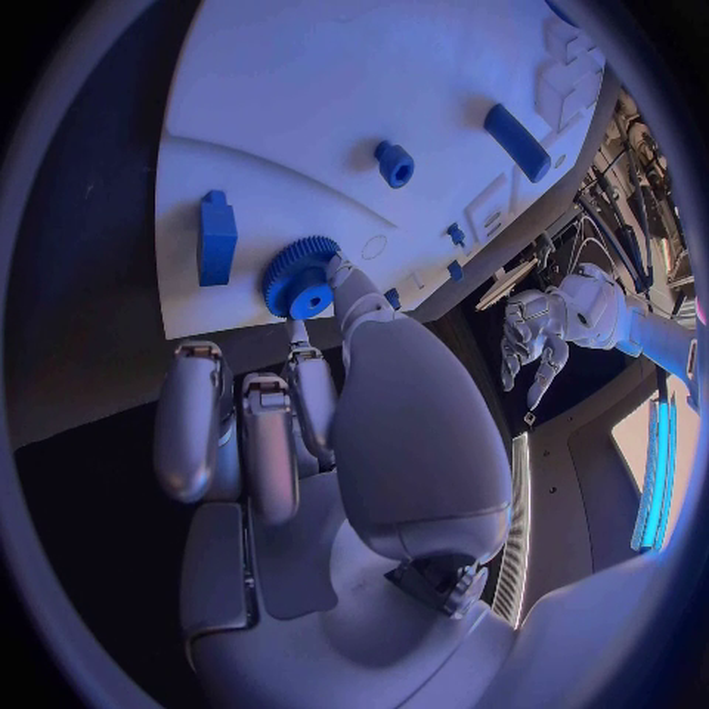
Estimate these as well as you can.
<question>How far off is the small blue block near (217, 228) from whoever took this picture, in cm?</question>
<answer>Maybe 5.1 centimeters.</answer>
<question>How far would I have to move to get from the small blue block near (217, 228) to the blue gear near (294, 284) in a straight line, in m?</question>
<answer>~0.062 meters</answer>
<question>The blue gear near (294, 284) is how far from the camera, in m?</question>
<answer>Around 0.112 meters.</answer>
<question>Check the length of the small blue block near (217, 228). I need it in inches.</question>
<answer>Looks like 1.2 inches.</answer>
